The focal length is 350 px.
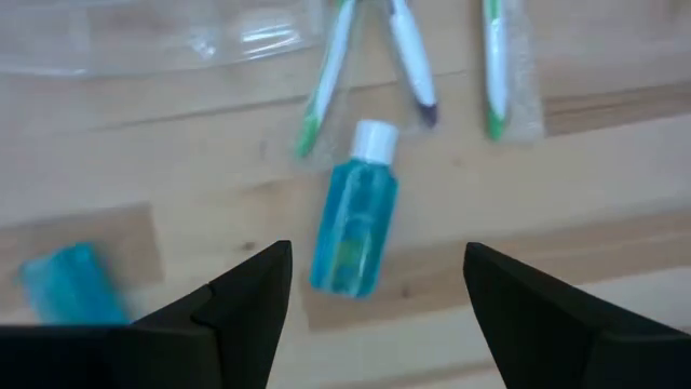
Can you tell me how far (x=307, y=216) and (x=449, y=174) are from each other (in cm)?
8.1

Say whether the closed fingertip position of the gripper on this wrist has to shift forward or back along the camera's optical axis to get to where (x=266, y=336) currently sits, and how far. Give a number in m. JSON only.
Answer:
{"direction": "back", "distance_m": 0.026}

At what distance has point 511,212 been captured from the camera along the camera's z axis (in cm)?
19.7

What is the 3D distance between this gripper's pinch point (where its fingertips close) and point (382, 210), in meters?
0.07

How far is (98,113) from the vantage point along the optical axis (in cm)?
18.1

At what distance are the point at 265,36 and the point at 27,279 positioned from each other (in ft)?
0.55

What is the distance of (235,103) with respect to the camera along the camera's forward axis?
18.3cm

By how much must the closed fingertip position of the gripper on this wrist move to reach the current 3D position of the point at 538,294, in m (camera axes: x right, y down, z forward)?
(0.029, 0.002, -0.037)

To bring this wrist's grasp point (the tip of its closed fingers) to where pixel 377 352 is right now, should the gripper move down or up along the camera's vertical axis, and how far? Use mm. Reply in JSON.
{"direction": "down", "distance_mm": 71}

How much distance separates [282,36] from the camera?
0.18 meters

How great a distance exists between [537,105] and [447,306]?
0.12 metres

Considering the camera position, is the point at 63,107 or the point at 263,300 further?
the point at 63,107

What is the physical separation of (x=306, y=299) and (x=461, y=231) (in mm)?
95

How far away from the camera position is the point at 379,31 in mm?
183

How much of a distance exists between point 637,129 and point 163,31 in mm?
261

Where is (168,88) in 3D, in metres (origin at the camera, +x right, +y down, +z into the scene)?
(-0.092, -0.056, 0.181)

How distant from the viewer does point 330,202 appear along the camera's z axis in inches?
7.06

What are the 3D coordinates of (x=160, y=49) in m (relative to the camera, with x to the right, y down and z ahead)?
(-0.095, -0.075, 0.179)

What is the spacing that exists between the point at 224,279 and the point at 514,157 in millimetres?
171

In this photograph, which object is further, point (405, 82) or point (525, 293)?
point (405, 82)

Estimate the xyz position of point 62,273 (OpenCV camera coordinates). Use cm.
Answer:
(-14.0, 3.8, 17.1)

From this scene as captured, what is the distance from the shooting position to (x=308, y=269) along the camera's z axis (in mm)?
194

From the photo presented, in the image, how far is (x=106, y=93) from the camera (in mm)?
180

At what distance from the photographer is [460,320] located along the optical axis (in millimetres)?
202

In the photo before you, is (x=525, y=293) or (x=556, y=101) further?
(x=556, y=101)
